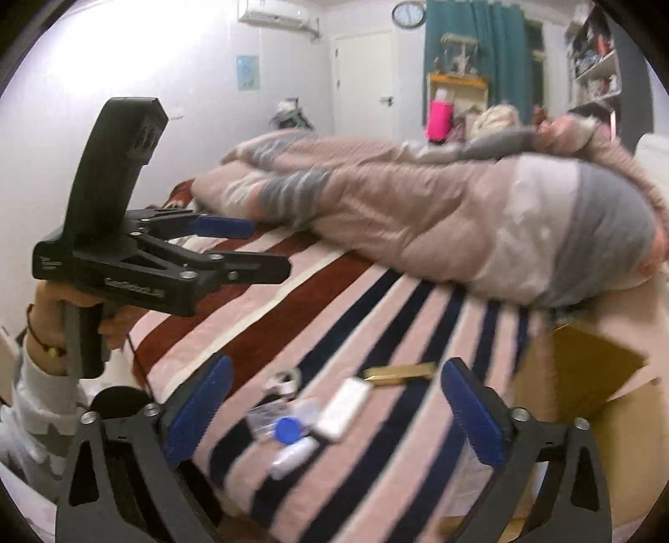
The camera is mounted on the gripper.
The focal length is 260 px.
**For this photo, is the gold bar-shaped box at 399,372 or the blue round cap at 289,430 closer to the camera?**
the blue round cap

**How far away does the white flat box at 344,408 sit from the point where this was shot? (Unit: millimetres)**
around 272 millimetres

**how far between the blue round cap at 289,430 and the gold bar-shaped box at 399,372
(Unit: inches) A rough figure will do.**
around 6 inches

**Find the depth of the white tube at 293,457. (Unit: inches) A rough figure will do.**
around 9 inches

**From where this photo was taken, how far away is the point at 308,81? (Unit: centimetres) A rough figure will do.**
around 244 centimetres

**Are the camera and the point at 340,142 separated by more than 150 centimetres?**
no

